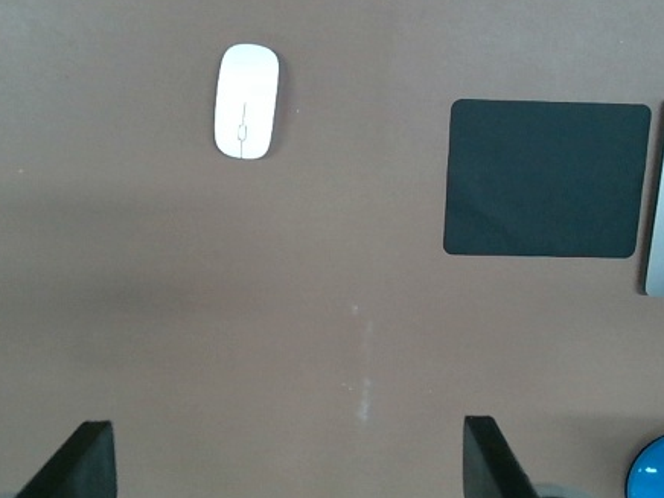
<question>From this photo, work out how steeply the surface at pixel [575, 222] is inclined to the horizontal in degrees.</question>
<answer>0</answer>
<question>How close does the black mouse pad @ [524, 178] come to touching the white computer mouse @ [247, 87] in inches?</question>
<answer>7.0</answer>
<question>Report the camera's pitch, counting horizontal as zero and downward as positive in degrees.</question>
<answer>75</answer>
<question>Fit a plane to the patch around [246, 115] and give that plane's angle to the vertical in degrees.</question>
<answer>88</answer>
